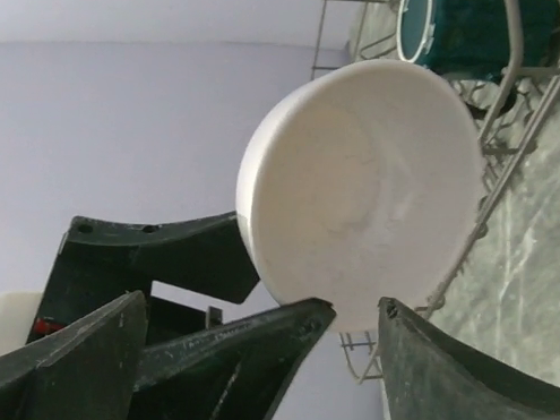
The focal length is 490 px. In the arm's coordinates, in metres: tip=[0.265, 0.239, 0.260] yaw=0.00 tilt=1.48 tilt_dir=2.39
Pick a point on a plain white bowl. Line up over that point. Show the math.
Plain white bowl: at (360, 191)
Spot straight below the gripper: right of the image
Gap right in the image ≈ -0.068 m
Gap up in the image ≈ 0.032 m
Image right, in the arm's axes = (cos(yaw), sin(yaw)) = (cos(0.00), sin(0.00)) = (1.000, 0.000)
Image up, in the arm's axes = (-sin(yaw), cos(yaw)) = (0.000, 1.000)
Move = gap right × image right + gap up × image up = -0.068 × (1.000, 0.000) + 0.032 × (0.000, 1.000) = (-0.068, 0.032) m
New position = tip + move = (0.265, 0.239) + (-0.068, 0.032) = (0.197, 0.271) m
Length of the move = √((-0.068)² + 0.032²) = 0.075 m
Lined up already (within 0.02 m)? 0.075 ≥ 0.02, so no
